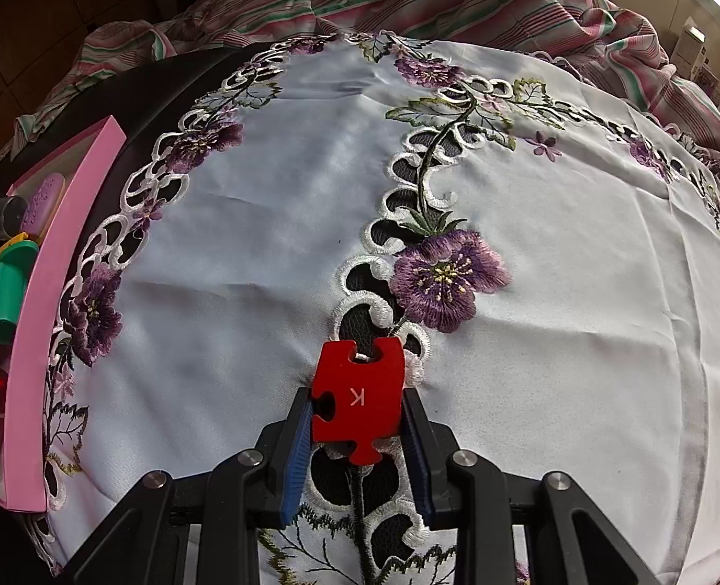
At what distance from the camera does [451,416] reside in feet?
0.39

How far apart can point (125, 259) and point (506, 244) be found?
0.21 metres

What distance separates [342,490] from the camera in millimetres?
105

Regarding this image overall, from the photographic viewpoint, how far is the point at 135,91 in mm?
286

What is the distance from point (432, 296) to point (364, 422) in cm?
6.4

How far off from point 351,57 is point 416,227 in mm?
213

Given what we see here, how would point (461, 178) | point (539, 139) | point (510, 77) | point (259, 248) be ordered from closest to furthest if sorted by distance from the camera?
point (259, 248) < point (461, 178) < point (539, 139) < point (510, 77)

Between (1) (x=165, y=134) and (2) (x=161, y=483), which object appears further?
(1) (x=165, y=134)

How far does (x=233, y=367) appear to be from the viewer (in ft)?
0.42

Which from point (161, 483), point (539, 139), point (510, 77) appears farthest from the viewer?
point (510, 77)

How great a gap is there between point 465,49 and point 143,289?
36.1 cm

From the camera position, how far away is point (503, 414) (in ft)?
0.39

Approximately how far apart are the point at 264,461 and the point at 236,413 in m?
0.05

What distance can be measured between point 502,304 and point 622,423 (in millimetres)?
92

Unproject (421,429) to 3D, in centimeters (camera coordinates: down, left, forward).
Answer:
(4.2, -1.9, 9.1)

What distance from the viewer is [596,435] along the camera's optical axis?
110mm

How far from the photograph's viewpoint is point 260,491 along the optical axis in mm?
65

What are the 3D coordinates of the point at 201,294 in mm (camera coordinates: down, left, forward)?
(0, 76, 142)

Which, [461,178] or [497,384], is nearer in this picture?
[497,384]

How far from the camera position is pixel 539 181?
17.8 cm

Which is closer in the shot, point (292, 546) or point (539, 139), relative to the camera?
point (292, 546)

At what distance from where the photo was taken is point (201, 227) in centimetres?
16.0

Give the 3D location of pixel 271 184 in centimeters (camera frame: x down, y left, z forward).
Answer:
(-6.2, 5.0, 17.3)
